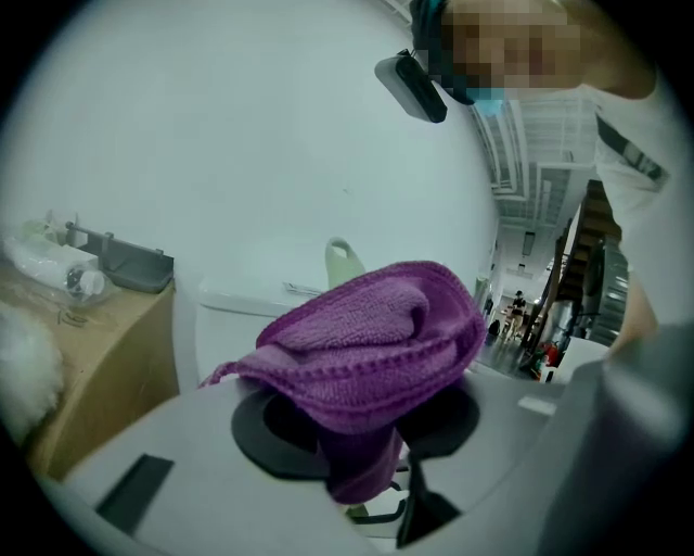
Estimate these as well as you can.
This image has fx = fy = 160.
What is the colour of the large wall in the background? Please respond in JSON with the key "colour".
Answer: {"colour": "white"}
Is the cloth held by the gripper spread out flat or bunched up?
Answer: The cloth is bunched up in the gripper.
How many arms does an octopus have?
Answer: Eight arms
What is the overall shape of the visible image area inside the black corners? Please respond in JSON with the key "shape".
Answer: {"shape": "round"}
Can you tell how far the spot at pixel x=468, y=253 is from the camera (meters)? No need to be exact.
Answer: Roughly 1.42 meters.
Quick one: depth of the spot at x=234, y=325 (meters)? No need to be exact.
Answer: Roughly 0.23 meters.
